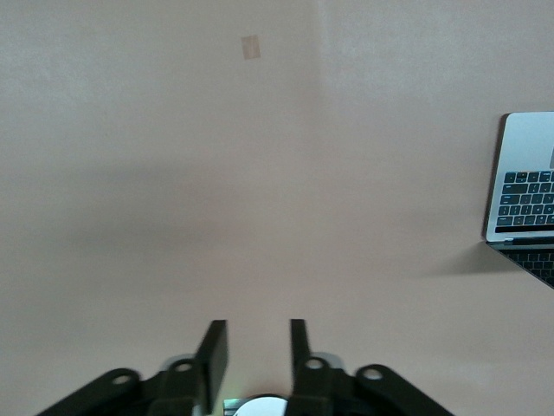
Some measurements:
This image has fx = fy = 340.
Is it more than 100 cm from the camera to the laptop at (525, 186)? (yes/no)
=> no
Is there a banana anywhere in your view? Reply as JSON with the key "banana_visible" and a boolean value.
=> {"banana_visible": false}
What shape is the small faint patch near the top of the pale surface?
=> Roughly rectangular
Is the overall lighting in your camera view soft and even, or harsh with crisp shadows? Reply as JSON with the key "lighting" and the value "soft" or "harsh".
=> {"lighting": "soft"}
